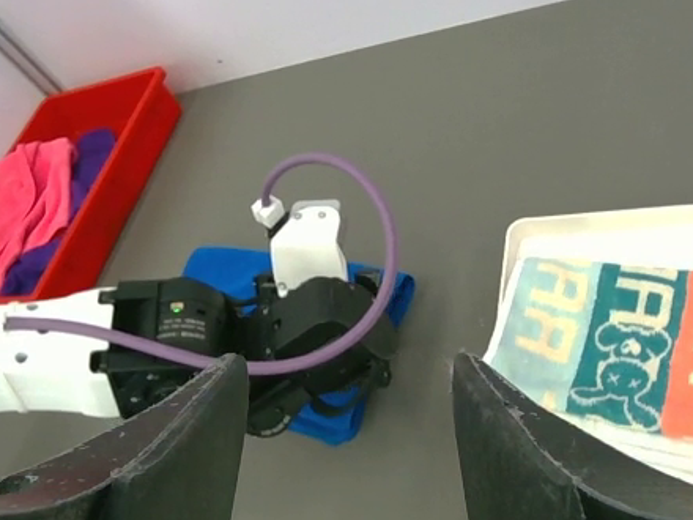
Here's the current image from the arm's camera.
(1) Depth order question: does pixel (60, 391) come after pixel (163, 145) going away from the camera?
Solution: no
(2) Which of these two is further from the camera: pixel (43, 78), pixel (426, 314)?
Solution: pixel (43, 78)
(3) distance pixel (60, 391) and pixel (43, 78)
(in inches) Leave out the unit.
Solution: 36.8
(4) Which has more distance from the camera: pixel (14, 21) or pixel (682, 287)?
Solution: pixel (14, 21)
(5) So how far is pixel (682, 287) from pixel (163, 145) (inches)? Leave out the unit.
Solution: 31.0
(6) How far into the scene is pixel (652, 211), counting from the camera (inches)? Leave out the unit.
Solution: 19.8
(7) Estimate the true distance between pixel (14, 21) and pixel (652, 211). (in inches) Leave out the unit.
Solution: 40.0
